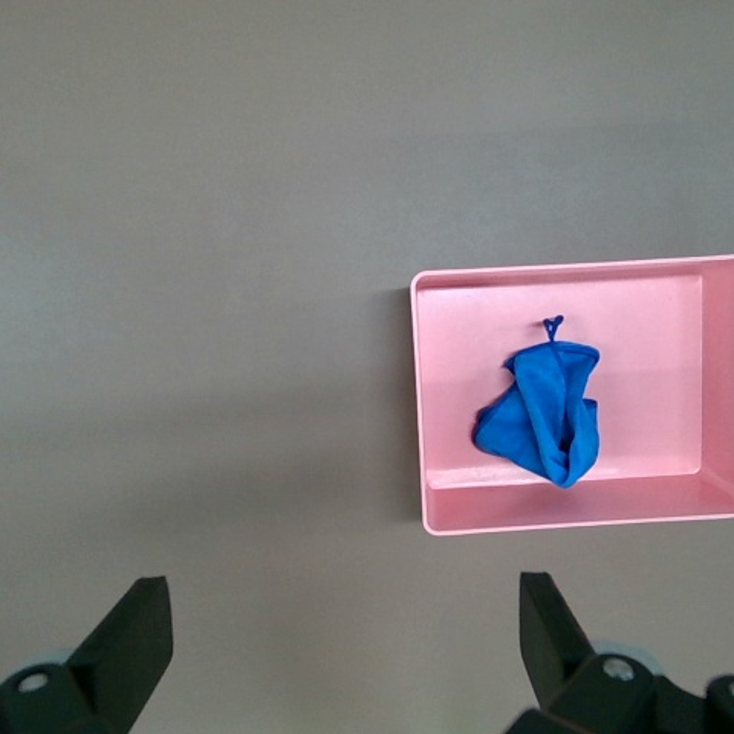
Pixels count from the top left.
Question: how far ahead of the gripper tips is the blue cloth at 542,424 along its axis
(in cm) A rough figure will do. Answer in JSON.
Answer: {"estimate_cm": 40}

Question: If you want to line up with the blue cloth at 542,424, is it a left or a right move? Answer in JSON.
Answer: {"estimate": "right"}

